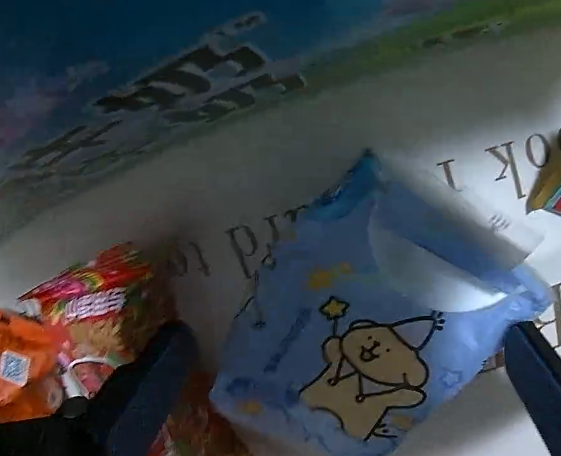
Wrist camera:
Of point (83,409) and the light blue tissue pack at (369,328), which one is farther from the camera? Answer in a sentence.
That would be the light blue tissue pack at (369,328).
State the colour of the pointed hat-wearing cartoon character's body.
The cartoon character's body is tan.
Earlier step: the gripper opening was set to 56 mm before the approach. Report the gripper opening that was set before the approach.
56 mm
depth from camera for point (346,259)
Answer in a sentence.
The depth is 10.4 centimeters.
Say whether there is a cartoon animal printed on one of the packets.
Yes, there is.
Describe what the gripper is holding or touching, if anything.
The gripper's dark fingers are on either side of the blue packet with the cartoon, but it isn't clear whether they are touching it.
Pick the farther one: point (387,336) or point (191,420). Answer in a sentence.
Point (191,420) sits farther back.
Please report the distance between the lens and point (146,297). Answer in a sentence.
I'd estimate 13.2 centimeters.
